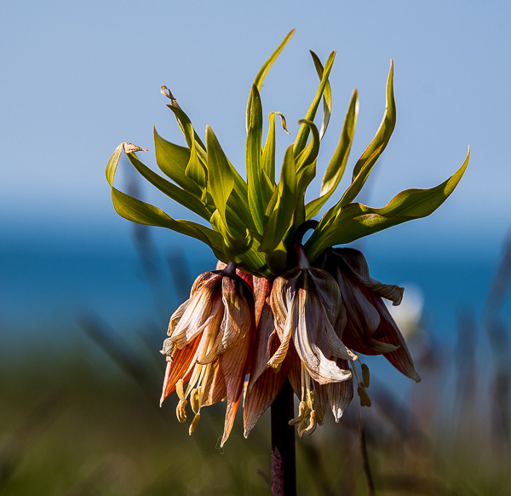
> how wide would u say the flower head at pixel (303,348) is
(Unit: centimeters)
Close to 3.2 centimeters.
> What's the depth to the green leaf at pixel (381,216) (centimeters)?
32.4 centimeters from the camera.
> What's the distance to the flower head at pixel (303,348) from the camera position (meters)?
It's roughly 0.309 meters from the lens.
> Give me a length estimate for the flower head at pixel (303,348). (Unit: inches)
Approximately 2.5 inches.
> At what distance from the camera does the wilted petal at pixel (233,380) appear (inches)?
Roughly 12.8 inches.
